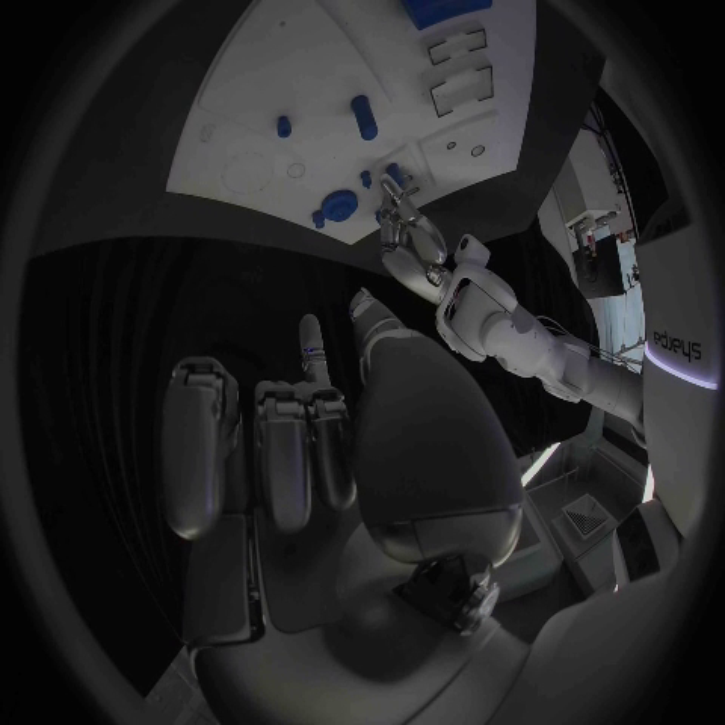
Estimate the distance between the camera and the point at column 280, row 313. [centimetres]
73.6 cm
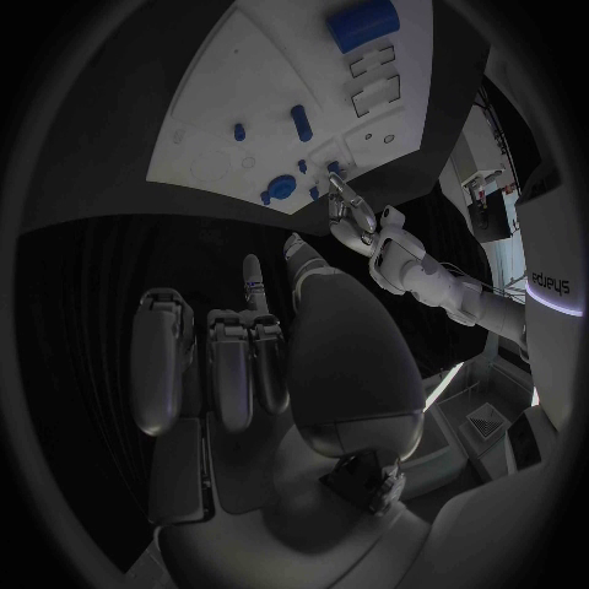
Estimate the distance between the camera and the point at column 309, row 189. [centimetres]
38.0 cm
